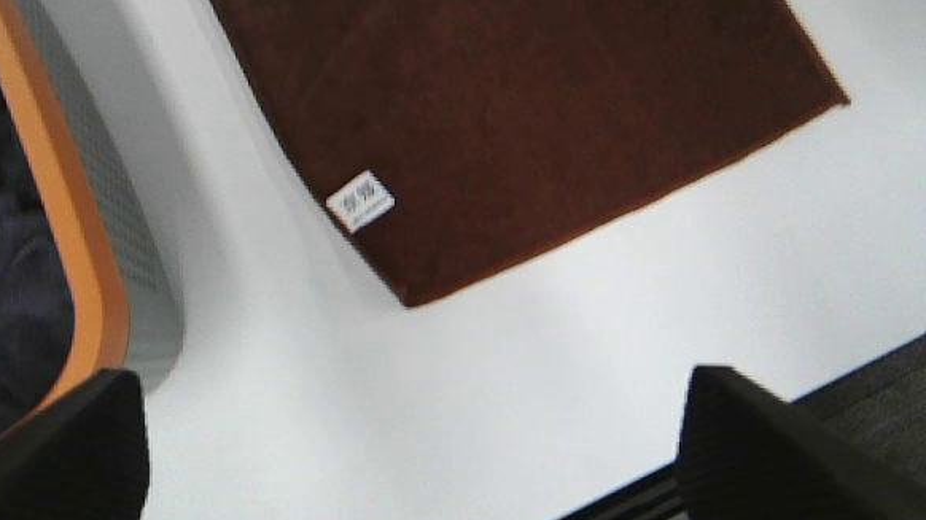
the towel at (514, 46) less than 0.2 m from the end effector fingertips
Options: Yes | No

No

